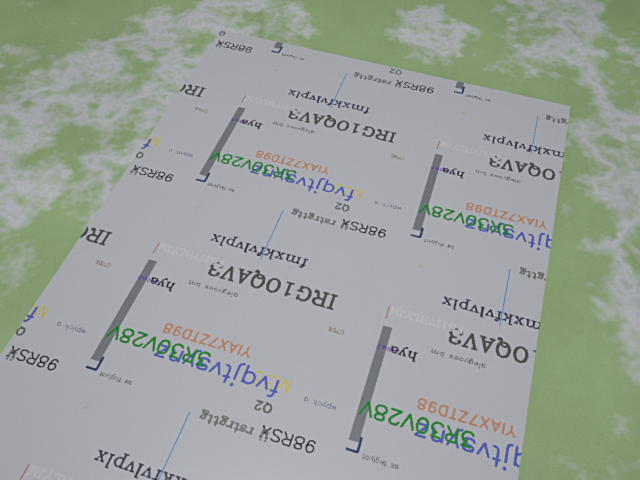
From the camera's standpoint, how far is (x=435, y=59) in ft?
1.370

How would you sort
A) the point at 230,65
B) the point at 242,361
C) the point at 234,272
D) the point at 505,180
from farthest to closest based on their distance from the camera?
1. the point at 230,65
2. the point at 505,180
3. the point at 234,272
4. the point at 242,361

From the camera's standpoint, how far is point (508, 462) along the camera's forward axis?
0.266 metres

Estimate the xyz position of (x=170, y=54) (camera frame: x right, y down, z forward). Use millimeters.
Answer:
(-88, -109, 413)

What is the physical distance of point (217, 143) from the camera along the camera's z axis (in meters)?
0.368

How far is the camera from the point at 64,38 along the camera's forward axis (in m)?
0.420

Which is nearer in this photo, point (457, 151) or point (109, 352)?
point (109, 352)

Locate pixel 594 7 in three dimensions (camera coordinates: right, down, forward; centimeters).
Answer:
(17.8, -15.0, 45.6)

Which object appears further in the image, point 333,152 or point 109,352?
point 333,152

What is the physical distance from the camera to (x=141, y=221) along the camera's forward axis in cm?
33.4

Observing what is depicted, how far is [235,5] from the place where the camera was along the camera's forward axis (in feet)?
1.463

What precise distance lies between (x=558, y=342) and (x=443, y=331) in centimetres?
4.9

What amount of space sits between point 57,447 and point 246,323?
0.286 ft

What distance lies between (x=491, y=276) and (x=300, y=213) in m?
0.094

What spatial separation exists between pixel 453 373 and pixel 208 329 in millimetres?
104

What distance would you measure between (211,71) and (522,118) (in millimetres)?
177

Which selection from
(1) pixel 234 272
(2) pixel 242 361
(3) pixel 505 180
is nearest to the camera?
(2) pixel 242 361

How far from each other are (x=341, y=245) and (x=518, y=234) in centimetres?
8.5

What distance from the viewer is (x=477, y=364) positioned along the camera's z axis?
29.2 cm

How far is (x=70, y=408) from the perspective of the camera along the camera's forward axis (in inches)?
10.82

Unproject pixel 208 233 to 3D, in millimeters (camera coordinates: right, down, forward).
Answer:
(-52, -3, 331)

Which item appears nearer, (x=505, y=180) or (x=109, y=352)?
(x=109, y=352)

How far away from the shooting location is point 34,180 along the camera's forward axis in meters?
0.349
